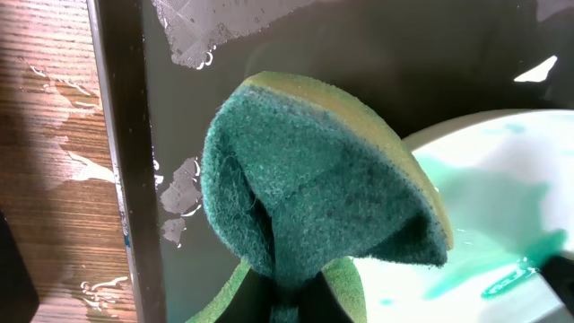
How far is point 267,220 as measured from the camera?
0.265 feet

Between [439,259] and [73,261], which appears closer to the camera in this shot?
[439,259]

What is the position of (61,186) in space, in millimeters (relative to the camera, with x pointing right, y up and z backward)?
(-122, -13, -156)

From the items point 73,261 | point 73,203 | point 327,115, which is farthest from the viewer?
point 73,261

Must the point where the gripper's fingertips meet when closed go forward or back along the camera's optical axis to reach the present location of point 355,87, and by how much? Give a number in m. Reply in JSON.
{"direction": "forward", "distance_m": 0.039}

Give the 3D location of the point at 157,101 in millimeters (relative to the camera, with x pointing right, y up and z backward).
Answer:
(-60, 28, -134)

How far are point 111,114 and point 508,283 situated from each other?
257 millimetres

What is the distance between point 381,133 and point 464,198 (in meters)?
0.108

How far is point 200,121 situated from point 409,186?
10.2cm

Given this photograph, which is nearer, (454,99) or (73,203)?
(454,99)

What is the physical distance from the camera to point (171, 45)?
4.85 inches

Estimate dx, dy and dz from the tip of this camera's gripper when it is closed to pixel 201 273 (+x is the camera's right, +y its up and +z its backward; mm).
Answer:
(-54, -38, -92)

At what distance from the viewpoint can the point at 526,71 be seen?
5.29 inches

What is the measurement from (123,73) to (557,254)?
262 mm

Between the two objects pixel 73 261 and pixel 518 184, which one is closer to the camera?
pixel 518 184

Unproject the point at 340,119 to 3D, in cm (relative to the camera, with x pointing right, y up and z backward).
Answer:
(1.3, 1.0, -7.0)

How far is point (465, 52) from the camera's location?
12.9 cm

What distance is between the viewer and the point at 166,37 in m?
0.122

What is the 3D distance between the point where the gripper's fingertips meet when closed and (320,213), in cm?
3.1

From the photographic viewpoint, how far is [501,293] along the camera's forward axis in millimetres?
198

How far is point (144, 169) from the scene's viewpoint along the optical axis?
0.147 m

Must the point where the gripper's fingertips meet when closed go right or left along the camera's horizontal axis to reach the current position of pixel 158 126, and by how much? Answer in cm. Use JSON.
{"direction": "left", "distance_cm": 6.1}

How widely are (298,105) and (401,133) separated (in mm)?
96

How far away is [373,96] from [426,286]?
0.132m

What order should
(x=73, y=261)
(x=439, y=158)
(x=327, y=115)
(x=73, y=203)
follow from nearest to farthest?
(x=327, y=115)
(x=439, y=158)
(x=73, y=203)
(x=73, y=261)

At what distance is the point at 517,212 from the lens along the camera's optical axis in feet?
0.541

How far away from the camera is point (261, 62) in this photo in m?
0.128
